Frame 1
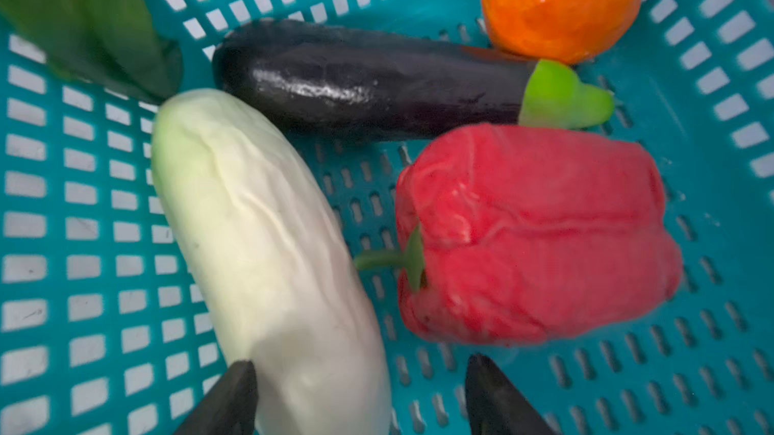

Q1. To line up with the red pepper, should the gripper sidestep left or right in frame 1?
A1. right

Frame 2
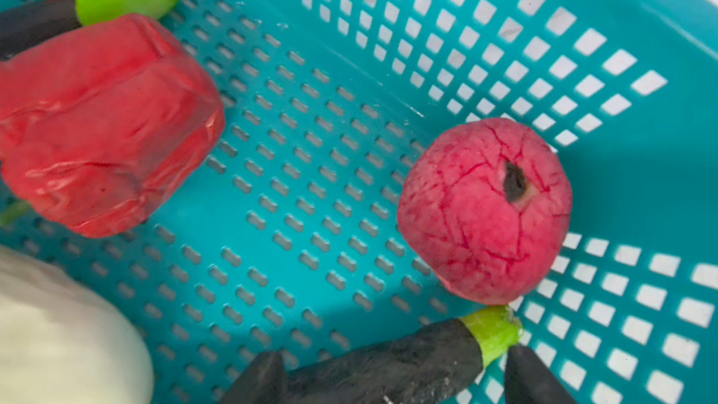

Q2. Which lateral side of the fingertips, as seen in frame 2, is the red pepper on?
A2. left

